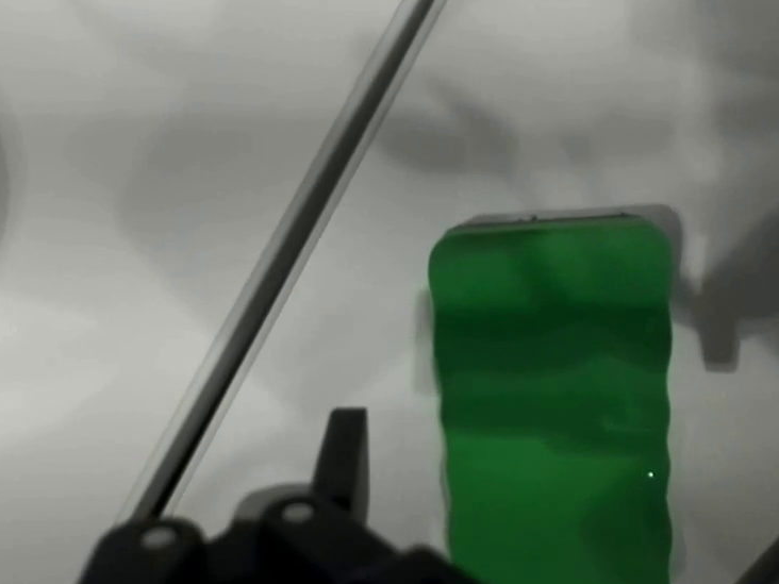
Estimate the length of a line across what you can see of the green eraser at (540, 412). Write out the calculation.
Physical size ≈ 5.7 cm
Edges: (440, 414), (669, 410)
Apparent size = √((669 - 440)² + (414 - 410)²) = 229 px
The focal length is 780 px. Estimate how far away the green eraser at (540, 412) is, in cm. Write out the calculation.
Depth = focal length · physical size / apparent size = 780 · 5.7 / 229 = 19.4 cm
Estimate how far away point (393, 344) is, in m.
0.213
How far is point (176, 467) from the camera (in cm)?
23.5
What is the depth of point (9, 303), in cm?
22.7
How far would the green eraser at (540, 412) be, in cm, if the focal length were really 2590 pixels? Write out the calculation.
Depth = focal length · physical size / apparent size = 2590 · 5.7 / 229 = 64.5 cm
